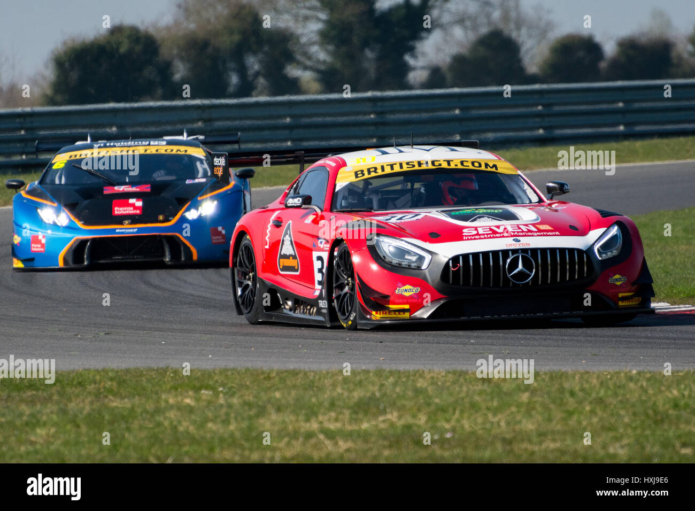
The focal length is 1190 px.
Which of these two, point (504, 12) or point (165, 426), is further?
point (504, 12)

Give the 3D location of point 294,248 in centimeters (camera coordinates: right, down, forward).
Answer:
(-40, -5, 910)

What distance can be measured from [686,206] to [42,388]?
1326cm

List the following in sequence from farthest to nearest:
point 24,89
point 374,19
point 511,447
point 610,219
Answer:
1. point 374,19
2. point 24,89
3. point 610,219
4. point 511,447

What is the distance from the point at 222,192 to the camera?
42.8 ft

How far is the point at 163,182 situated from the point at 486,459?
9.20 meters

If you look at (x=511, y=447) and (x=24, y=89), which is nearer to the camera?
(x=511, y=447)

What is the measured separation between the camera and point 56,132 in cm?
2208

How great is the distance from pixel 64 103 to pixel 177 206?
92.3 ft

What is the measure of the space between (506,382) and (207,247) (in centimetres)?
714

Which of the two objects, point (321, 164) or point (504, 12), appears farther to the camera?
point (504, 12)

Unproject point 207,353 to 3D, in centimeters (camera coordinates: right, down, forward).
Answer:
(-90, 63, 761)

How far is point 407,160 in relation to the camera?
9336 millimetres

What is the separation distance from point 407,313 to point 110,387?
8.25 ft

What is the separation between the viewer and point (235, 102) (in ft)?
75.8

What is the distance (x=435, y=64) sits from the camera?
1750 inches

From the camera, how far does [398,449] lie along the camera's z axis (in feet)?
15.3

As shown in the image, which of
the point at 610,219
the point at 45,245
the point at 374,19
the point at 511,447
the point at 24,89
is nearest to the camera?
the point at 511,447

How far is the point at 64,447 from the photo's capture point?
15.9 ft

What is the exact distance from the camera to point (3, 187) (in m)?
20.8

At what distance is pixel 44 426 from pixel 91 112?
17.6 meters

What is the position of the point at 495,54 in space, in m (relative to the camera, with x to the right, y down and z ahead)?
(5.64, -7.68, 45.38)

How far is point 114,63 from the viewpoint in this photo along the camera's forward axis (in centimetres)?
3956
